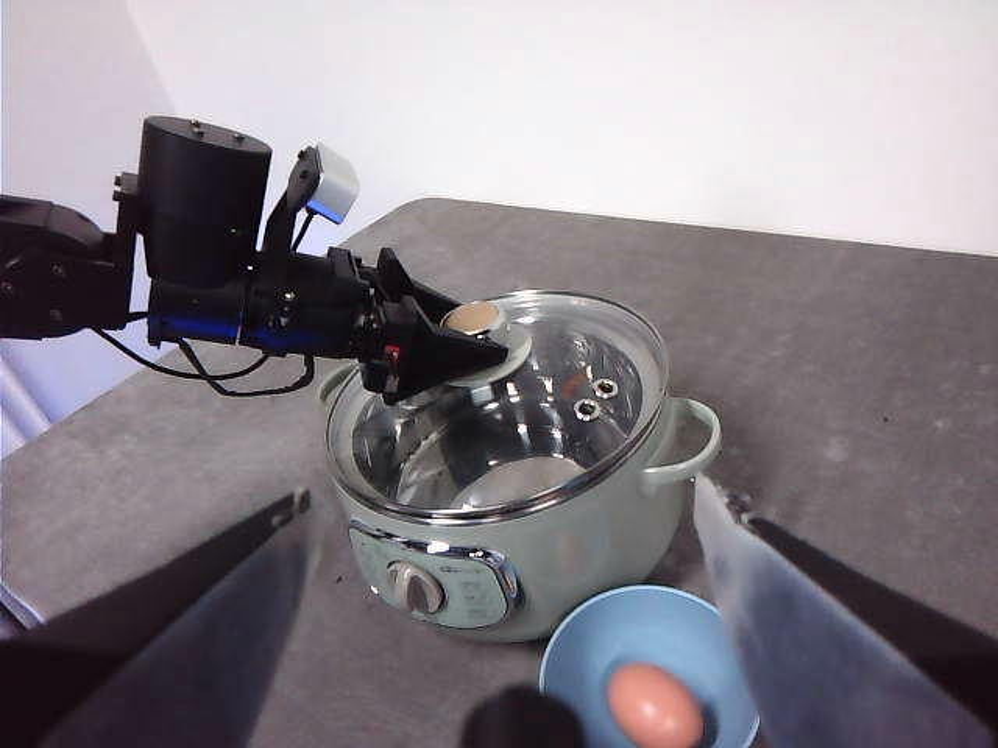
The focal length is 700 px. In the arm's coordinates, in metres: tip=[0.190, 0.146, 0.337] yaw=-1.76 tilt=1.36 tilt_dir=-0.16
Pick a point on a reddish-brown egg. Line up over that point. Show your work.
Reddish-brown egg: at (652, 708)
Where the gripper would land: below the picture
Gap right in the picture ≈ 0.040 m
Gap up in the picture ≈ 0.125 m
Picture right, in the arm's axes = (cos(yaw), sin(yaw)) = (cos(-1.76), sin(-1.76)) = (-0.188, -0.982)
Picture up, in the arm's axes = (-sin(yaw), cos(yaw)) = (0.982, -0.188)
Move = gap right × picture right + gap up × picture up = 0.040 × (-0.188, -0.982) + 0.125 × (0.982, -0.188) = (0.115, -0.063) m
New position = tip + move = (0.190, 0.146) + (0.115, -0.063) = (0.305, 0.083) m
Length of the move = √(0.115² + (-0.063)²) = 0.131 m
Lined up before moving (within 0.02 m)? 0.131 ≥ 0.02, so no
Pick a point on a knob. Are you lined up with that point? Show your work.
Knob: at (417, 592)
Where the gripper would land: below the picture
Gap right in the picture ≈ -0.089 m
Gap up in the picture ≈ 0.183 m
Picture right, in the arm's axes = (cos(yaw), sin(yaw)) = (cos(-1.76), sin(-1.76)) = (-0.188, -0.982)
Picture up, in the arm's axes = (-sin(yaw), cos(yaw)) = (0.982, -0.188)
Move = gap right × picture right + gap up × picture up = -0.089 × (-0.188, -0.982) + 0.183 × (0.982, -0.188) = (0.196, 0.053) m
New position = tip + move = (0.190, 0.146) + (0.196, 0.053) = (0.386, 0.199) m
Length of the move = √(0.196² + 0.053²) = 0.203 m
Lined up (within 0.02 m)? 0.203 ≥ 0.02, so no
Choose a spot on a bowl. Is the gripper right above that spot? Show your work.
Bowl: at (652, 624)
Where the gripper would land: below the picture
Gap right in the picture ≈ 0.049 m
Gap up in the picture ≈ 0.176 m
Picture right, in the arm's axes = (cos(yaw), sin(yaw)) = (cos(-1.76), sin(-1.76)) = (-0.188, -0.982)
Picture up, in the arm's axes = (-sin(yaw), cos(yaw)) = (0.982, -0.188)
Move = gap right × picture right + gap up × picture up = 0.049 × (-0.188, -0.982) + 0.176 × (0.982, -0.188) = (0.164, -0.081) m
New position = tip + move = (0.190, 0.146) + (0.164, -0.081) = (0.354, 0.065) m
Length of the move = √(0.164² + (-0.081)²) = 0.183 m
Lined up (within 0.02 m)? 0.183 ≥ 0.02, so no
